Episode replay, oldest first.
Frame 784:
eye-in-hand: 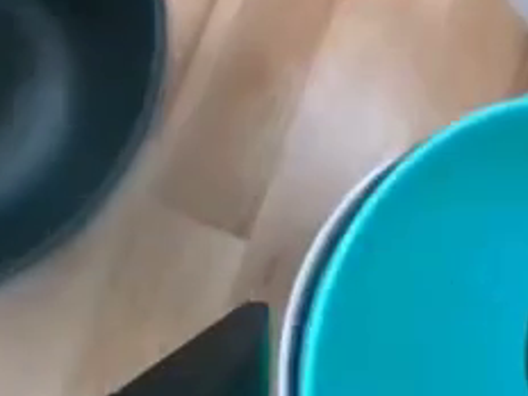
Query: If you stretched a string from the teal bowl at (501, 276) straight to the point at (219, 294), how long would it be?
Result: 10.5 cm
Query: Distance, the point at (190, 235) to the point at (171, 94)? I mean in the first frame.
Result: 5.5 cm
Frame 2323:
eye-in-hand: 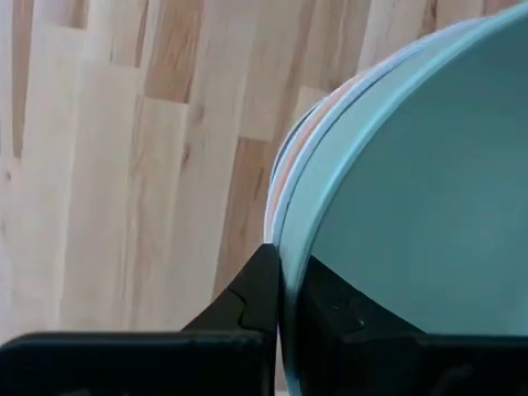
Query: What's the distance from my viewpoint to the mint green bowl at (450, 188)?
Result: 12.8 cm
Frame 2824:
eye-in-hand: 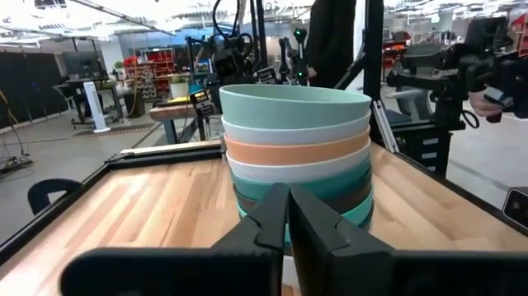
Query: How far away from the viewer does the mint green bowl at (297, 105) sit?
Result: 20.6 cm
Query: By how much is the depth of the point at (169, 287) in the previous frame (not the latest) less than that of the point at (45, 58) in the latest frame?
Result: 461.7 cm
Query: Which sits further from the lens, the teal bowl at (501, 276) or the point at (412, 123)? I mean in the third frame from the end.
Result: The point at (412, 123)
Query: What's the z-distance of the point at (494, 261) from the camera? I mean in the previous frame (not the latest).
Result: 14.1 cm
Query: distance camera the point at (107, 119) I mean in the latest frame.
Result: 537.1 cm
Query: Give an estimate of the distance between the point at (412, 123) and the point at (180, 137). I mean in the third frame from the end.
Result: 9.3 cm
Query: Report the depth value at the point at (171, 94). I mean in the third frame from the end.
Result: 28.8 cm
